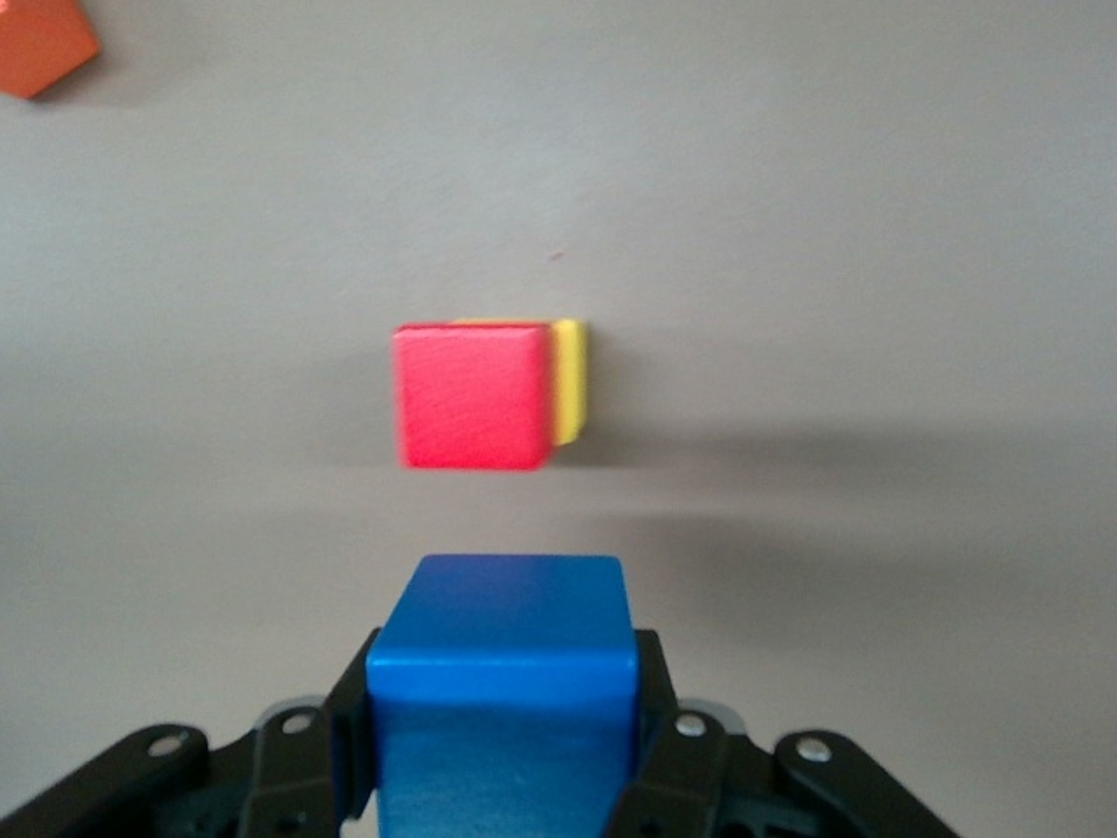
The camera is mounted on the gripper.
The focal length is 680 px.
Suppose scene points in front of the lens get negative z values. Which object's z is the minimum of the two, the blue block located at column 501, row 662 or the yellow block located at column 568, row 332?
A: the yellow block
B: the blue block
A
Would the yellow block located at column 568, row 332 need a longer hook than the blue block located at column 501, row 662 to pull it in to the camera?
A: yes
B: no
A
